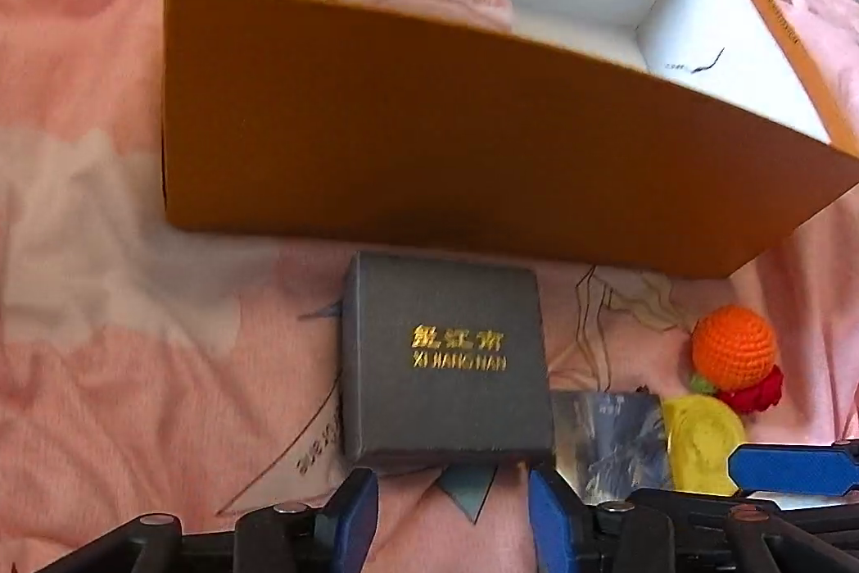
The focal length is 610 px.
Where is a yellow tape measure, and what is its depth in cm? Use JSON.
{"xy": [701, 445], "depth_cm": 25.9}
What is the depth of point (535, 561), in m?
0.23
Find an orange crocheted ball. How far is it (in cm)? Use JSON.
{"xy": [734, 345], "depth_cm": 26.7}
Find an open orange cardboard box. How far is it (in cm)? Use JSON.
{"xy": [456, 140], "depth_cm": 19.9}
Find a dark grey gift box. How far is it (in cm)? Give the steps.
Position in the image: (445, 372)
Edge pixels: (443, 259), (446, 463)
Span in the image = √((446 − 443)² + (463 − 259)²) = 204 px
Physical span ≈ 7.6 cm
Depth = focal length × physical span ÷ span in the image = 610 × 7.6 ÷ 204 = 22.7 cm
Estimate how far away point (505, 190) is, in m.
0.23
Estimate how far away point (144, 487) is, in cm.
16.8
